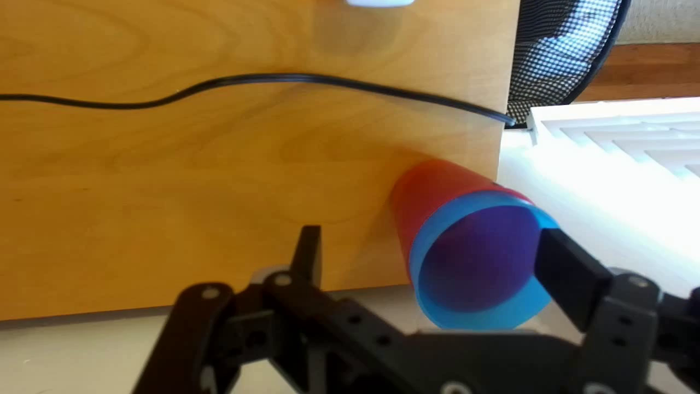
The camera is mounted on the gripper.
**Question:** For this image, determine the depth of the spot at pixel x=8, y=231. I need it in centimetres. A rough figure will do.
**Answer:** 27 centimetres

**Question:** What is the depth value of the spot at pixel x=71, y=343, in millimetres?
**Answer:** 299 millimetres

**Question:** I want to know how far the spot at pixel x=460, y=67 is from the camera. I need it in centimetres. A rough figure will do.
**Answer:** 26 centimetres

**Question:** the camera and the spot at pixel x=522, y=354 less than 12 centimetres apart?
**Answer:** Yes

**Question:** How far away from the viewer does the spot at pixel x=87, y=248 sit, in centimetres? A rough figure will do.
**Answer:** 28 centimetres

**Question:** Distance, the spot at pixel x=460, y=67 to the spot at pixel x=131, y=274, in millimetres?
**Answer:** 276 millimetres

